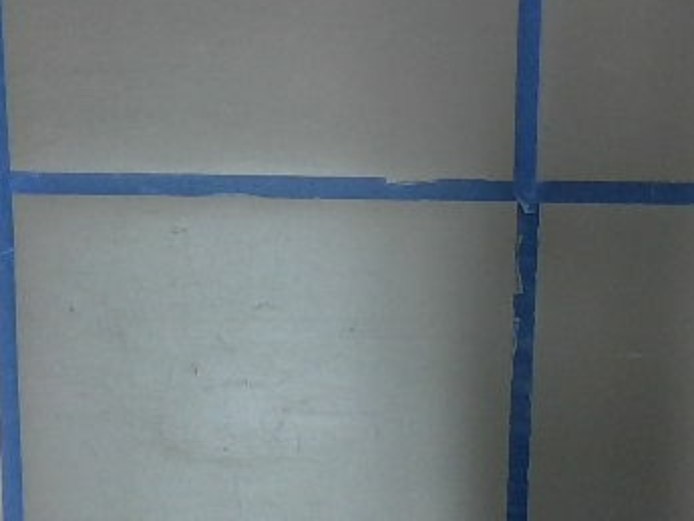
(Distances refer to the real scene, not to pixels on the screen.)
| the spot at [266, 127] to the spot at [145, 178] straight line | 6.0 cm |
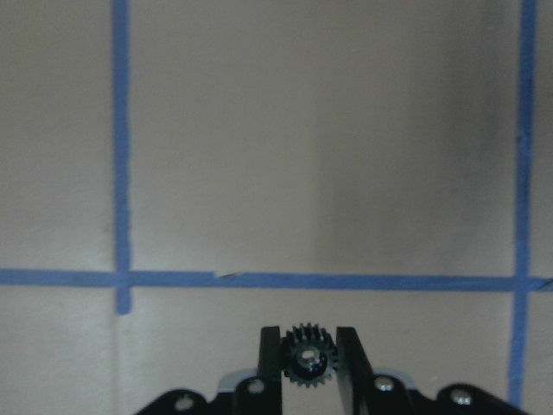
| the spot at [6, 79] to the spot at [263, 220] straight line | 16.9 cm |
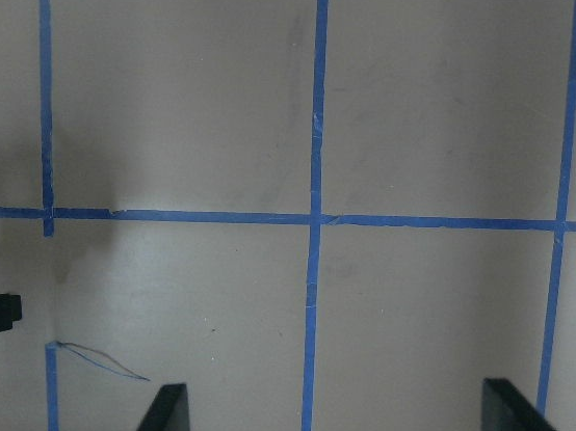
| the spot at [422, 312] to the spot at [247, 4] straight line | 32.7 cm |
